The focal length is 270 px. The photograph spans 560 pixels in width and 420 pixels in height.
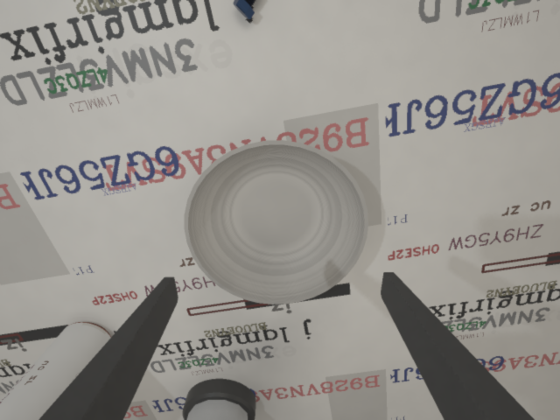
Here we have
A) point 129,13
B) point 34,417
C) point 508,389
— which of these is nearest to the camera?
point 129,13

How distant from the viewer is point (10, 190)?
23.4cm

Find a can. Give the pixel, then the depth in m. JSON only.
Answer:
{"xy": [53, 371], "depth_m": 0.241}

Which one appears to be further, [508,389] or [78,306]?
[508,389]

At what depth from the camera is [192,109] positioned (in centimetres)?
21.0

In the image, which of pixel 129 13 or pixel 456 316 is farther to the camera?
pixel 456 316

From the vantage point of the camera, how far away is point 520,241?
26.1cm

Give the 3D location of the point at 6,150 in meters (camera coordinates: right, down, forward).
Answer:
(-0.222, -0.049, 0.220)

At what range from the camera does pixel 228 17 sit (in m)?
0.19

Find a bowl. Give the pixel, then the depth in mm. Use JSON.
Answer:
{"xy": [276, 222], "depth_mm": 245}

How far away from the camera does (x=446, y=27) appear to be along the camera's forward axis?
0.19 m

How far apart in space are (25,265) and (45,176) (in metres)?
0.10

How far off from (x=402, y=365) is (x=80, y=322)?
0.37 m

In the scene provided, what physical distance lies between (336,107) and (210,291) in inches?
8.39

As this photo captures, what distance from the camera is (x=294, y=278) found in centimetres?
25.0

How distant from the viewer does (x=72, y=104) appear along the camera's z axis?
207mm

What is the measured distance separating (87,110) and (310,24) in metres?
0.18

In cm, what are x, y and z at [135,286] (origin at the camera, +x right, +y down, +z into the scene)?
(-14.8, 7.8, 27.7)

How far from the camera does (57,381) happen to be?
0.775 feet
